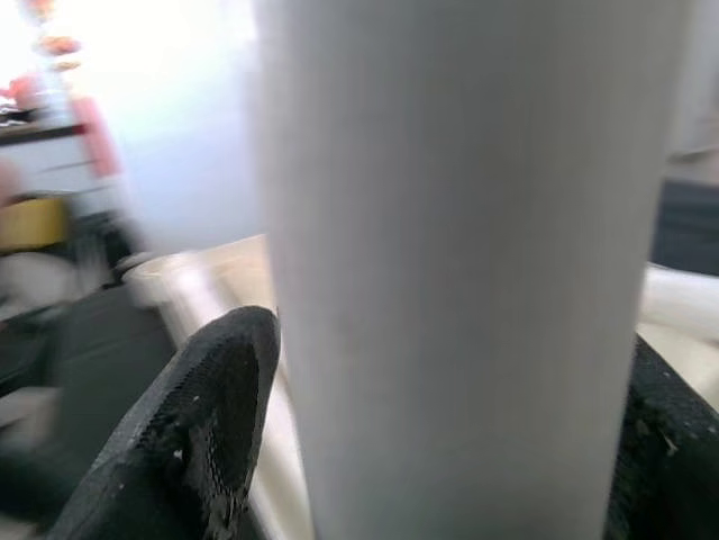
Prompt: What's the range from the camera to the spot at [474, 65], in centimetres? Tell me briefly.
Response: Estimated at 3 centimeters.

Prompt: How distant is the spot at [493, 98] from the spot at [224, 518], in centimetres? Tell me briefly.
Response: About 6 centimeters apart.

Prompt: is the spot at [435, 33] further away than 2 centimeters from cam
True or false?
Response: True.

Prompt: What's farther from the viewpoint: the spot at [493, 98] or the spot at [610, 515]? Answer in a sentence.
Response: I think the spot at [610, 515].

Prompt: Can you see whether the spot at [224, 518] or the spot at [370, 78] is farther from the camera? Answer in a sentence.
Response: The spot at [224, 518] is farther.

